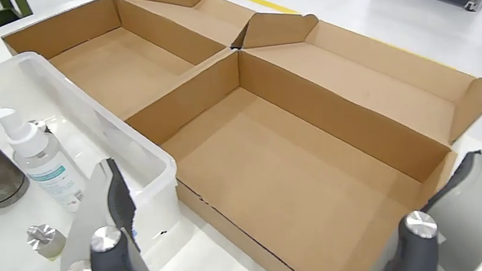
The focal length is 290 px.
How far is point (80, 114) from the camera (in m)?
0.350
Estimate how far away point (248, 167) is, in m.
0.365
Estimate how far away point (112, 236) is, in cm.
8.3
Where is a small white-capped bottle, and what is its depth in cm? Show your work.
Position in the image: (40, 155)
Endpoints: (25, 172), (58, 139)
Apparent size = √((58 - 25)² + (172 - 139)²) = 47 px
True size ≈ 4.0 cm
Distance = focal length × true size / apparent size = 290 × 4.0 / 47 = 24.7 cm
